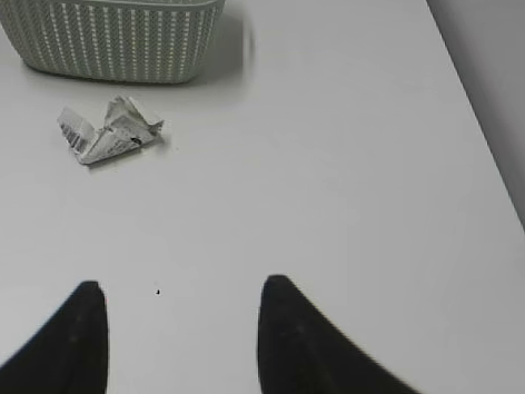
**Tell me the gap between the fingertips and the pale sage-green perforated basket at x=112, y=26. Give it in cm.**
37.0

